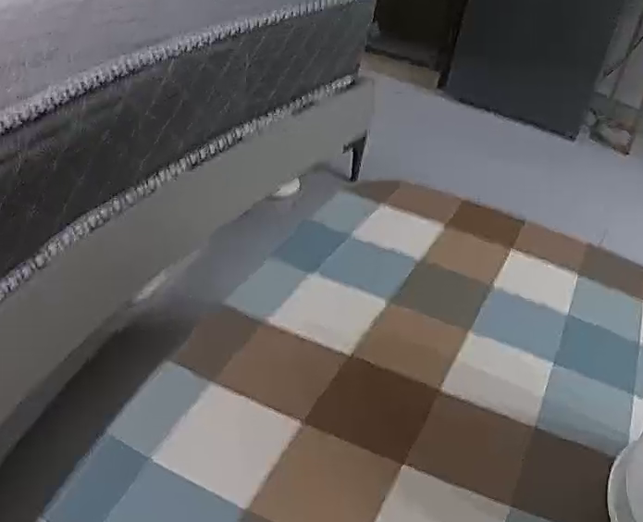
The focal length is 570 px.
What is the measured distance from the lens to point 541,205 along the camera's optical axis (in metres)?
1.32

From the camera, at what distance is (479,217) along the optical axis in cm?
51.4

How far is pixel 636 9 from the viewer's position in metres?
1.58

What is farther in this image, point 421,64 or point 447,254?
point 421,64

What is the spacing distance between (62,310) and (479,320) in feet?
1.57

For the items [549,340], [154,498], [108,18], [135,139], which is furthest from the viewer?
[108,18]

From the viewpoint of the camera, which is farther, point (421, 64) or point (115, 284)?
point (421, 64)

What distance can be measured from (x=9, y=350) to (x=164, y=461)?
376 millimetres

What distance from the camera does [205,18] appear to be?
0.77 m

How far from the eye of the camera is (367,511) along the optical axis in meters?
0.27

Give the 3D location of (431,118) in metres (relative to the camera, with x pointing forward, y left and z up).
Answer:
(1.711, -0.315, 0.444)

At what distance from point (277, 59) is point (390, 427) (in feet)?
2.32

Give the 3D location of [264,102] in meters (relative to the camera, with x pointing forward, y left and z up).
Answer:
(0.899, 0.102, 0.256)

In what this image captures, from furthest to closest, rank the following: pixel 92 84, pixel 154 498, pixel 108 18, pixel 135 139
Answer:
pixel 108 18
pixel 135 139
pixel 92 84
pixel 154 498

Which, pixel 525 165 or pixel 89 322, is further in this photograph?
pixel 525 165

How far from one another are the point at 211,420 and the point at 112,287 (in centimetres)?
44.1

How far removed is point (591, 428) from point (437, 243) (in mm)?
208

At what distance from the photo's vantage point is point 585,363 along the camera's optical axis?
1.182 ft

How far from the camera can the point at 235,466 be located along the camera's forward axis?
11.21 inches

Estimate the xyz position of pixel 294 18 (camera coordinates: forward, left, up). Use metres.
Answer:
(0.856, 0.064, 0.385)

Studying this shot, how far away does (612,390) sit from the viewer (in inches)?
13.39

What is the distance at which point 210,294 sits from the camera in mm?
937

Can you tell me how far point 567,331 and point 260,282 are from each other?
22.7 cm
